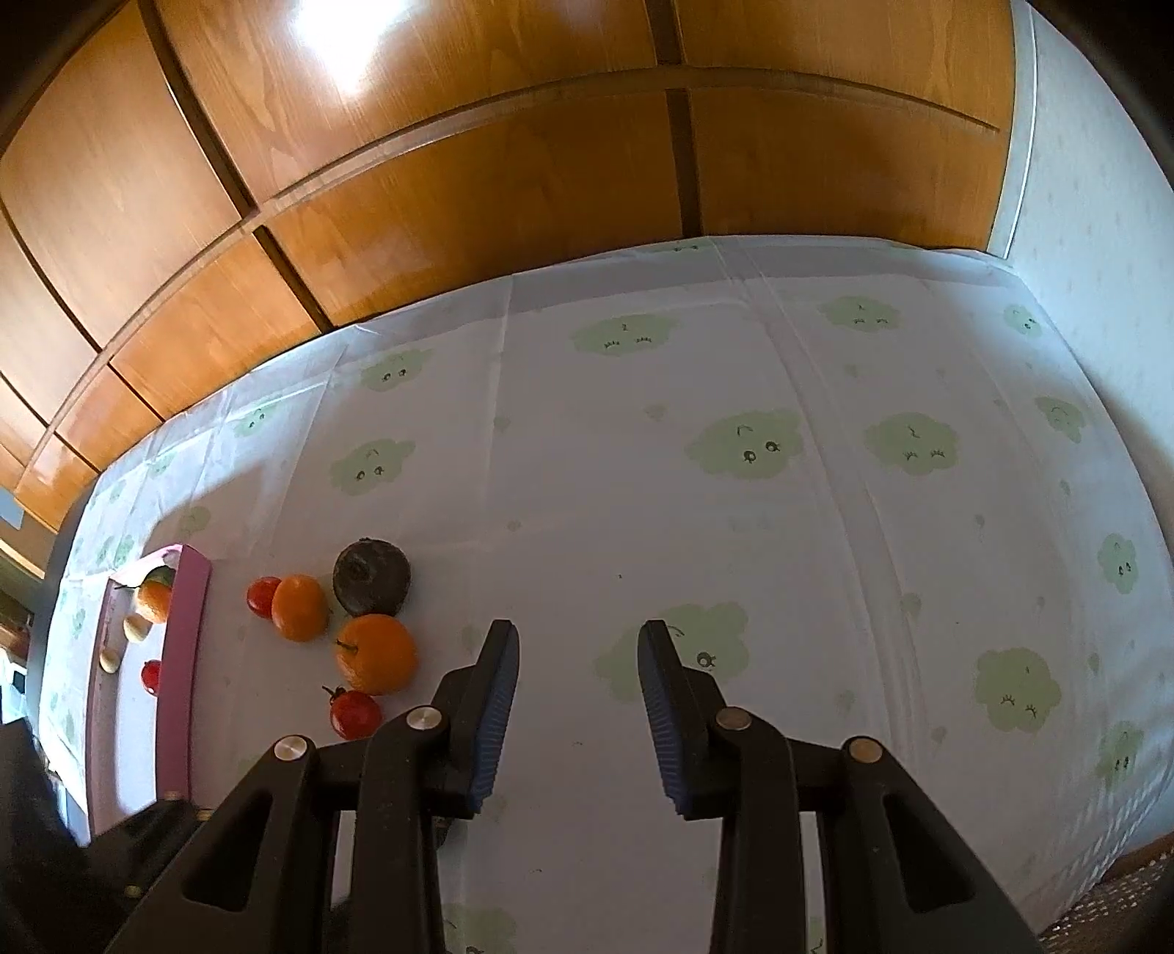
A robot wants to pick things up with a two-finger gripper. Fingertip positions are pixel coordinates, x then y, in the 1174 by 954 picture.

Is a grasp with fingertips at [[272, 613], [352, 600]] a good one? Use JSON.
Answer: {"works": false, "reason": "blocked"}

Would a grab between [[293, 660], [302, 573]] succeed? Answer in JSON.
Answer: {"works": true}

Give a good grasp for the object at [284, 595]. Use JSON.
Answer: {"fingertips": [[291, 659], [329, 567]]}

